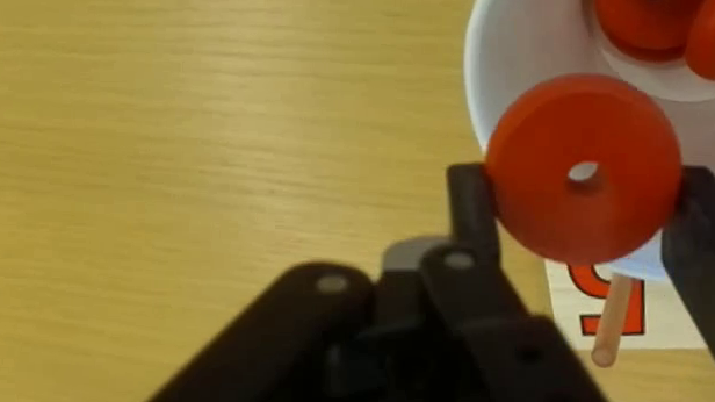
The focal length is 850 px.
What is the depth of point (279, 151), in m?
0.330
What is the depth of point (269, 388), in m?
0.097
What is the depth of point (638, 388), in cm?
30.9
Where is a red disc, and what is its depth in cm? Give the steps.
Location: (580, 150)
Edge pixels: (562, 77), (608, 259)
Apparent span = sqrt((608 - 562)^2 + (259 - 77)^2) = 188 px
True span ≈ 3.7 cm
Distance = focal length * true span / apparent span = 850 * 3.7 / 188 = 16.7 cm
